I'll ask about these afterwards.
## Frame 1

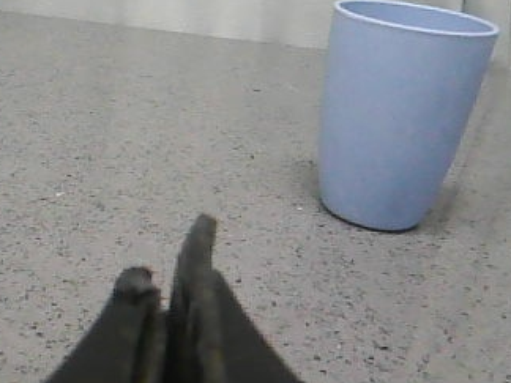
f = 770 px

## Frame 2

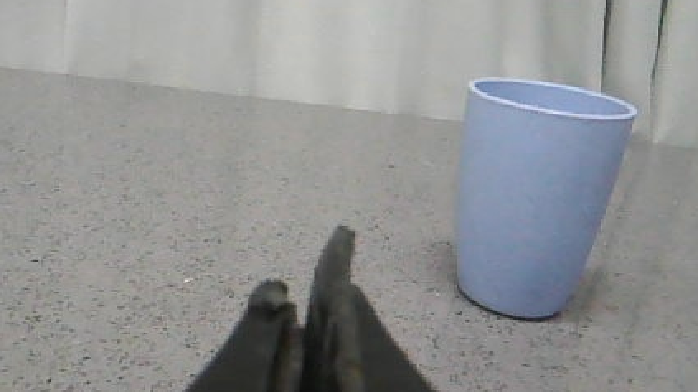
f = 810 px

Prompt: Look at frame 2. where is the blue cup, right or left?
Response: Right

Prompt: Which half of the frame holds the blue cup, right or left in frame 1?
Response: Right

